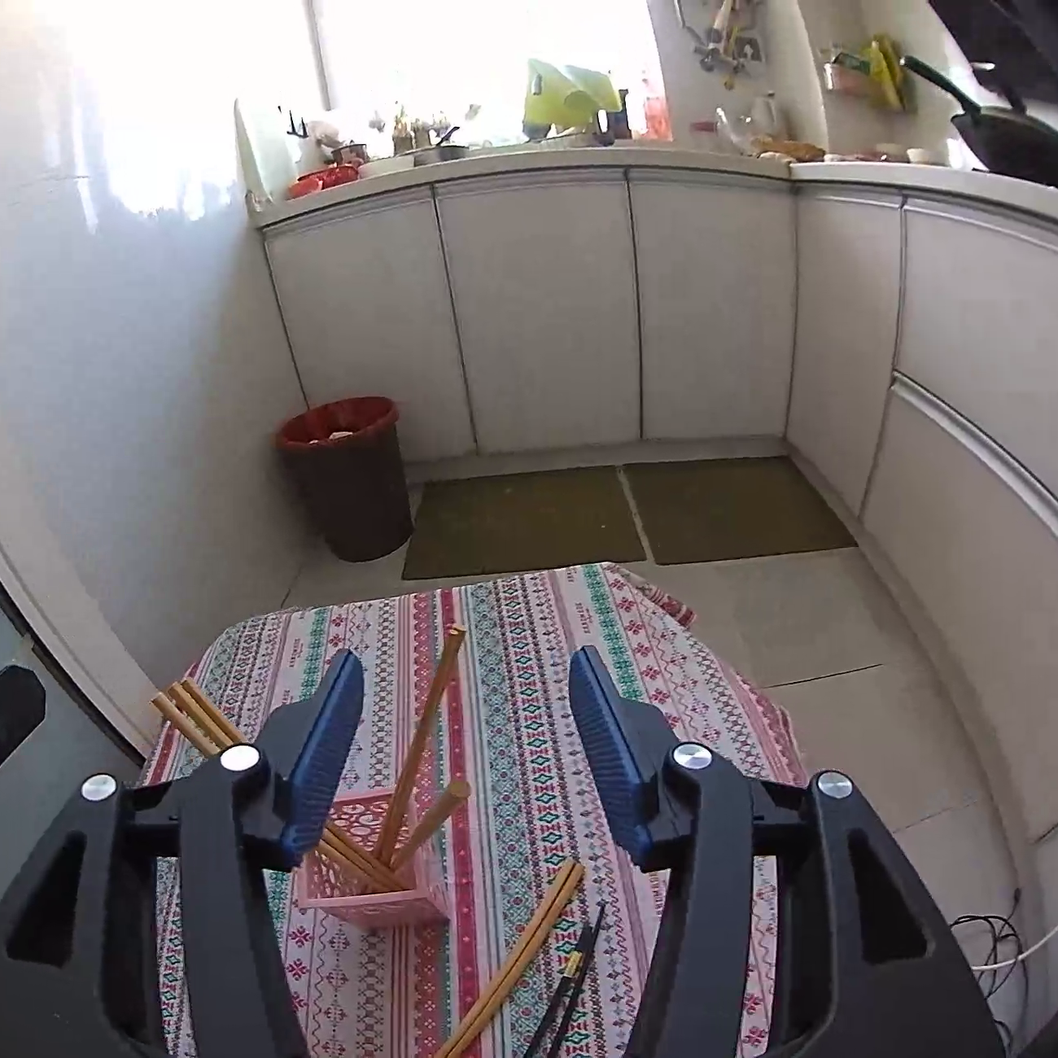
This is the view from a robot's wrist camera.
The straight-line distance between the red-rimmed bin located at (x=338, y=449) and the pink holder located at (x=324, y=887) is 803 mm.
